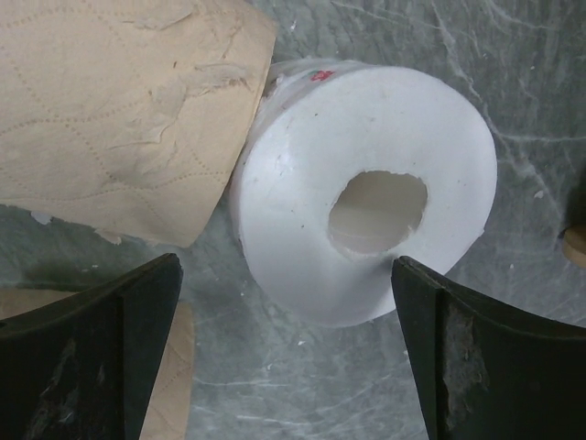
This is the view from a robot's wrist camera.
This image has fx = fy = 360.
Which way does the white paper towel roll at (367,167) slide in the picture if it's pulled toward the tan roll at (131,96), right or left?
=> left
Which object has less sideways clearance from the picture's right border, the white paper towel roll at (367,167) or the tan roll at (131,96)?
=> the white paper towel roll
